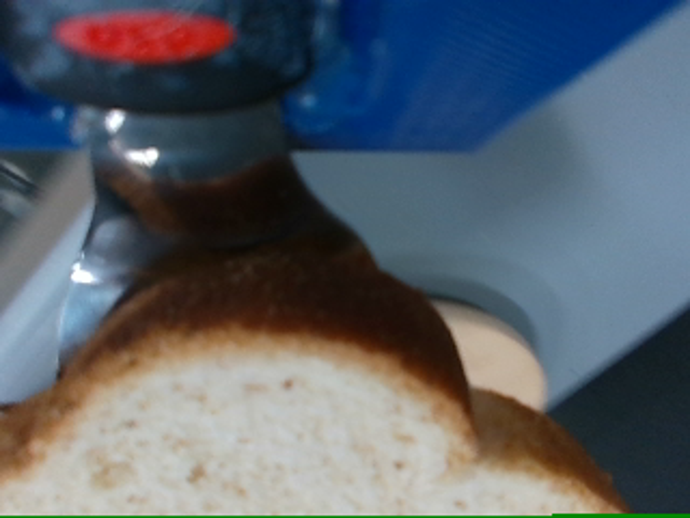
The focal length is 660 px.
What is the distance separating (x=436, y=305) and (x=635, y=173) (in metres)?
0.071

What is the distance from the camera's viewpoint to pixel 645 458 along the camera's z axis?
38.0 cm

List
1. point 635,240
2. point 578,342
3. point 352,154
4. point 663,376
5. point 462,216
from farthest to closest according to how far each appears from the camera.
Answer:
point 663,376
point 578,342
point 635,240
point 462,216
point 352,154

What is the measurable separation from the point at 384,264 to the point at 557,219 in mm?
55

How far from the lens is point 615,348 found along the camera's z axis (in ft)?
0.832

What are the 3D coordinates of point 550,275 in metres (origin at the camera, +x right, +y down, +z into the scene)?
(0.065, 0.006, 0.218)

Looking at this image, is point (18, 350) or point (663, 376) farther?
point (663, 376)

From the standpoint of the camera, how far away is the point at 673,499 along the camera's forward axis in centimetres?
36.0

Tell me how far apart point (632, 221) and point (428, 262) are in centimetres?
6.8

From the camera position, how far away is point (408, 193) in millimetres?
184

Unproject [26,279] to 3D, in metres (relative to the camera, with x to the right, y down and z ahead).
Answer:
(-0.091, 0.006, 0.184)

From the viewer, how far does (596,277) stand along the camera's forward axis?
0.224 metres

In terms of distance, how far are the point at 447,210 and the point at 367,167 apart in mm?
30

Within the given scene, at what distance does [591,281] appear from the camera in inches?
8.86

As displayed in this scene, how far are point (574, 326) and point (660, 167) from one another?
0.067 m

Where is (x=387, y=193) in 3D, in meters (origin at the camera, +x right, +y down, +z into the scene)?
(0.009, -0.017, 0.183)

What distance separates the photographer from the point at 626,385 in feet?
1.335

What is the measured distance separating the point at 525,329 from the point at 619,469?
8.11 inches

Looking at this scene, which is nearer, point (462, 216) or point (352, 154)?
point (352, 154)

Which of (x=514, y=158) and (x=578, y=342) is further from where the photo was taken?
(x=578, y=342)

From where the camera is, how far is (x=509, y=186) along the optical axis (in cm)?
19.1

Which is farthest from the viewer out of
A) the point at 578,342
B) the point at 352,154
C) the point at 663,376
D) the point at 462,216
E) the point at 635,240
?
the point at 663,376

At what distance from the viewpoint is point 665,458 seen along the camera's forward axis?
1.220ft
